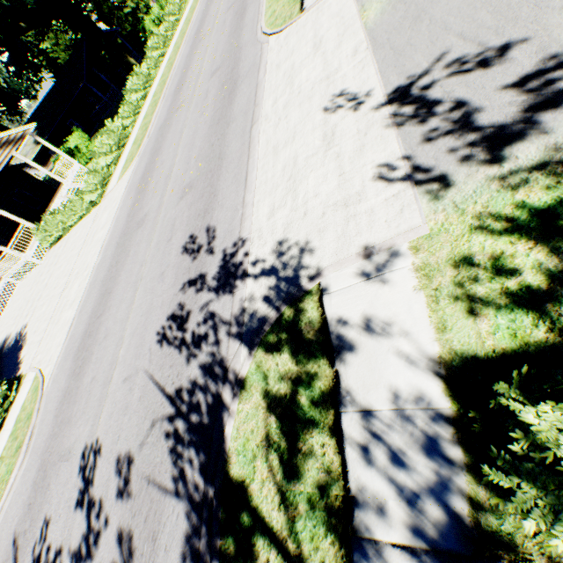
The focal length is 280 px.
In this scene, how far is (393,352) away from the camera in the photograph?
3365mm

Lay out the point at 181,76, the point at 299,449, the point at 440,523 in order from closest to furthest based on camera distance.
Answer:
1. the point at 440,523
2. the point at 299,449
3. the point at 181,76

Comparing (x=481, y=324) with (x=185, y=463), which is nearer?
(x=481, y=324)

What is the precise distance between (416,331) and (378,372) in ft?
2.18

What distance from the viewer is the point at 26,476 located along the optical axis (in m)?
8.15

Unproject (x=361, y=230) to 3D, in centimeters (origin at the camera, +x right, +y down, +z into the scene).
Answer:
(126, -82, 447)

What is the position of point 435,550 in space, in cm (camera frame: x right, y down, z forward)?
(135, 237, 248)

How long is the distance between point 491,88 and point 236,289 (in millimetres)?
5278

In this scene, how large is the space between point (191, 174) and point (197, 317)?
606cm

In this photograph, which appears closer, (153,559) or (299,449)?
(299,449)

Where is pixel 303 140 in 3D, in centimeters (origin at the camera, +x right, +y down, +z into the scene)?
(49, -323, 644)

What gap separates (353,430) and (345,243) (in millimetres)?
2677

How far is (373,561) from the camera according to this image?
2.70m

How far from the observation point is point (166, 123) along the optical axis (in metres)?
15.2

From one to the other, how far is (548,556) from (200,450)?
14.0ft

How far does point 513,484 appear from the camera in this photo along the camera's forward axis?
7.02 ft

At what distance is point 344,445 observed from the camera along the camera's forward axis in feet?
10.7

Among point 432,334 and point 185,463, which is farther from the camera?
point 185,463

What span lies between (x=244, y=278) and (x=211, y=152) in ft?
19.9

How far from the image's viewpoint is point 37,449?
8.45 m

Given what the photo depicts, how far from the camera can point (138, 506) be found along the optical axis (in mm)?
4996

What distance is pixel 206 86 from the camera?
13484mm

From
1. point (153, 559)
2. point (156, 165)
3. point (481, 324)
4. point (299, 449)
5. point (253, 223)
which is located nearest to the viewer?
point (481, 324)
